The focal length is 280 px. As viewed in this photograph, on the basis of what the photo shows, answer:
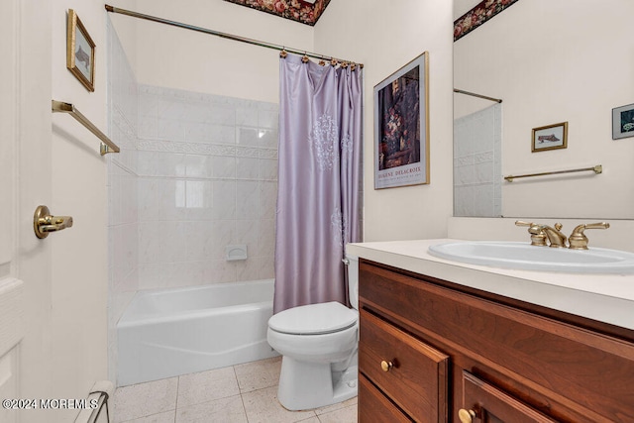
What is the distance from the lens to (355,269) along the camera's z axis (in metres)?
1.54

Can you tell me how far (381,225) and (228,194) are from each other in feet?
4.33

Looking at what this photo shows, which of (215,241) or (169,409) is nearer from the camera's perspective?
(169,409)

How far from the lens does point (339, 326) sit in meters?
1.37

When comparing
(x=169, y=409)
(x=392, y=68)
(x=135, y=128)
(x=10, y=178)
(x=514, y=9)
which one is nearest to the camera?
(x=10, y=178)

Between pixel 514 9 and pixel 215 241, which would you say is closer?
pixel 514 9

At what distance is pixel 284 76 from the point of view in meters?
1.75

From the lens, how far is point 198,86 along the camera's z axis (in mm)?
2297

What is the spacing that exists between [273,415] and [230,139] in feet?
6.43

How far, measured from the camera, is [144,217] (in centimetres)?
215

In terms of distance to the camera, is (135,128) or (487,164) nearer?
(487,164)

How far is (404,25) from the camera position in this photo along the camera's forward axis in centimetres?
153

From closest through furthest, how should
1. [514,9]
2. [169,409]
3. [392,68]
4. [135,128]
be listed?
[514,9], [169,409], [392,68], [135,128]

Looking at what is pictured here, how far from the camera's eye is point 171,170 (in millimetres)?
2217

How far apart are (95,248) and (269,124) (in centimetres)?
167

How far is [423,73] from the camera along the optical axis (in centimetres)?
141

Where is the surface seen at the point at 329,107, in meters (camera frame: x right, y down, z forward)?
(0.08, -0.67, 1.83)

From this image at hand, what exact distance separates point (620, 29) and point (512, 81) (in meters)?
0.30

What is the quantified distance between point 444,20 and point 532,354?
4.71ft

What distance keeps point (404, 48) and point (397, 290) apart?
1384 mm

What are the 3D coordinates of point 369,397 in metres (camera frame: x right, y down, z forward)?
(0.16, 0.56, 0.85)

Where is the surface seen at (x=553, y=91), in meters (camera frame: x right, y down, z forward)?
(0.78, -0.39, 0.93)

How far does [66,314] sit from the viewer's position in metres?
0.98
